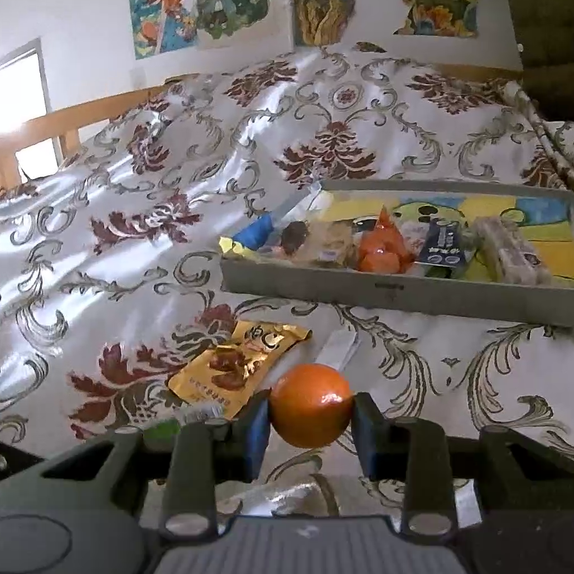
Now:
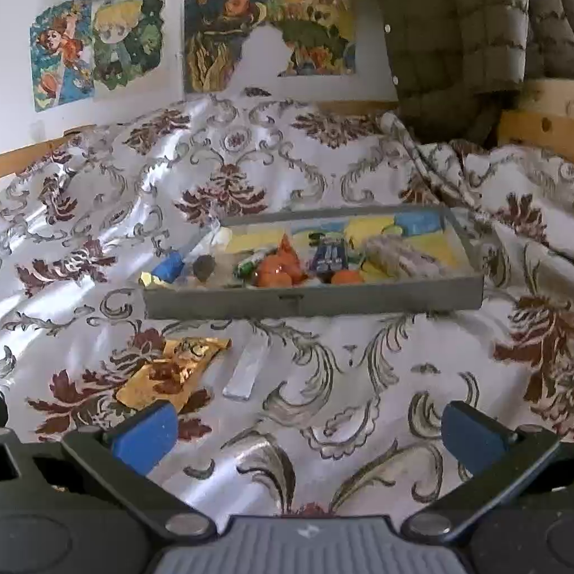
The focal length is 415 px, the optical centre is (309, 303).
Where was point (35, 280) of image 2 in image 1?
[109, 234]
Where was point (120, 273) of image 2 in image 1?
[202, 234]
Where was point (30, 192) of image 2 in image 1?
[120, 140]
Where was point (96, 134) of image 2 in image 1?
[198, 83]
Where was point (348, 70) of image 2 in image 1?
[469, 32]
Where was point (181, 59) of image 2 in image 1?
[289, 11]
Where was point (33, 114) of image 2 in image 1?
[133, 61]
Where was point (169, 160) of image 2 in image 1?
[272, 114]
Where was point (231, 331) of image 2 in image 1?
[315, 319]
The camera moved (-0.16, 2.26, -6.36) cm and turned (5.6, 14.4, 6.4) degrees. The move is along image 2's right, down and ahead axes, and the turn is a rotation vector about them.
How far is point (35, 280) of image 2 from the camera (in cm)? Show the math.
Match in image 1: (109, 234)
Lens distortion: too large to triangulate
Depth ~ 46.6 cm
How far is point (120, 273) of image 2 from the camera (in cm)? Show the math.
Match in image 1: (202, 234)
Lens distortion: too large to triangulate
Depth ~ 50.7 cm
